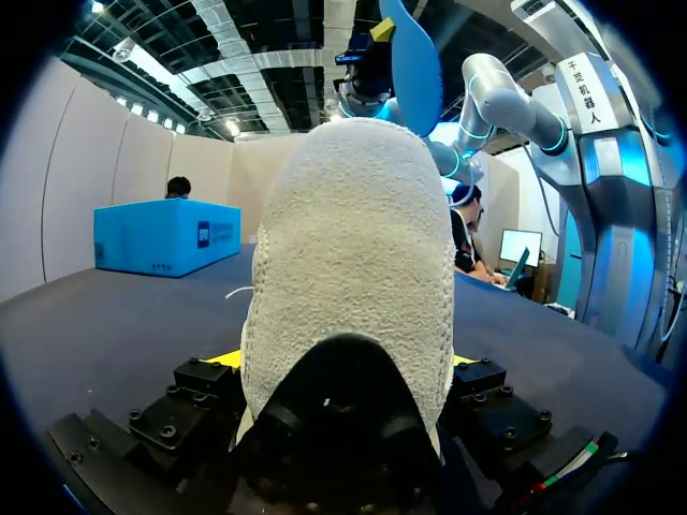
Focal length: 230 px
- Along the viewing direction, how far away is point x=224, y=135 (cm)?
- 473.8 centimetres
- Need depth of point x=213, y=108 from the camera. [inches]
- 154.1 inches
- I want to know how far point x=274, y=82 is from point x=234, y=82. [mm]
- 884 millimetres
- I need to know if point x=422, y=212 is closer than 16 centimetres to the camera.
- Yes
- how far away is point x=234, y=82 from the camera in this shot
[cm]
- 326.4 centimetres
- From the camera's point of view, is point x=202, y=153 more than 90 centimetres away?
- Yes
